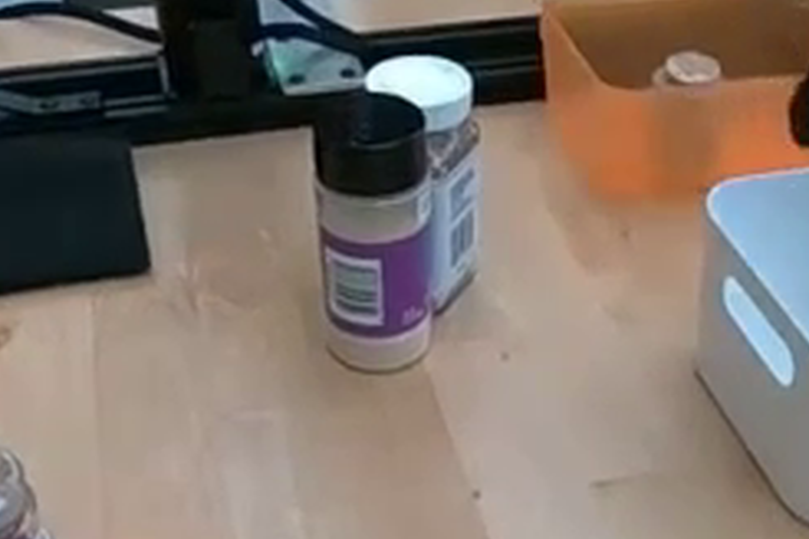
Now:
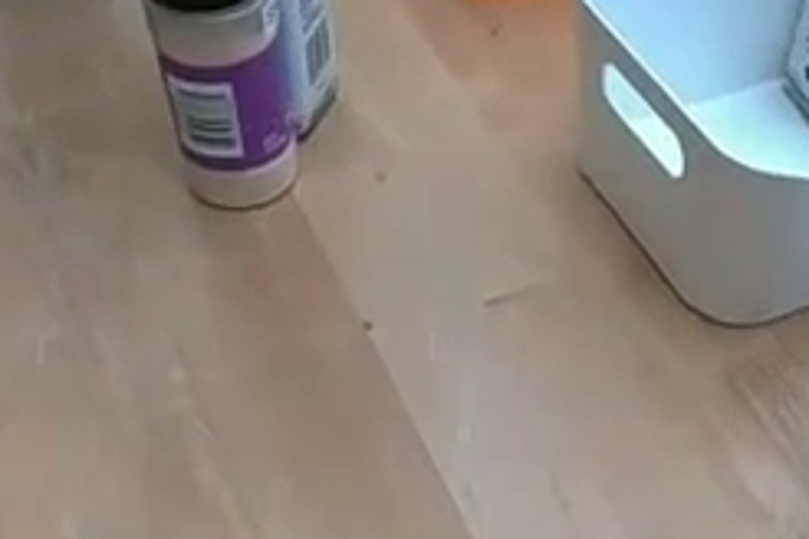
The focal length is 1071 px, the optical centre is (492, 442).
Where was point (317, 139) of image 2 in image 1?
[450, 316]
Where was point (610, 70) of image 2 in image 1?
[730, 282]
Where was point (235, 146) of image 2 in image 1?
[376, 315]
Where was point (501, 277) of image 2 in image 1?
[609, 461]
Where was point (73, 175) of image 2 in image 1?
[228, 326]
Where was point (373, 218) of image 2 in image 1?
[494, 393]
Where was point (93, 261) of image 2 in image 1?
[234, 404]
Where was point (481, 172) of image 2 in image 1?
[600, 361]
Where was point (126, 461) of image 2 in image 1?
out of view
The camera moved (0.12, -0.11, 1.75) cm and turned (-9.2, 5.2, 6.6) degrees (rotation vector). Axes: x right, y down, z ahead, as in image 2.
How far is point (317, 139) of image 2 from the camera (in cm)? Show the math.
Match in image 1: (450, 316)
Lens distortion: small
With the camera's turn undone = (450, 316) rotated by (9.2, -5.2, -6.6) degrees = (324, 147)
Disparity in y = 147 − 139 = 8 px, too small to triangulate
Estimated depth ≈ 46.4 cm
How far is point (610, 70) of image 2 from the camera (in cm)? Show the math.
Match in image 1: (730, 282)
Lens distortion: small
With the camera's turn undone = (730, 282) rotated by (9.2, -5.2, -6.6) degrees = (607, 83)
Disparity in y = 83 − 70 = 13 px
Pixels from centre = 83 − 442 = -359 px
Depth = (focal length × move down − pixels from centre × move ahead) / disparity = (1071 × (-0.11) − (-359) × 1.75) / 13 = (-117.81 − (-628.25)) / 13 = 510.44 / 13 = 39.3 cm
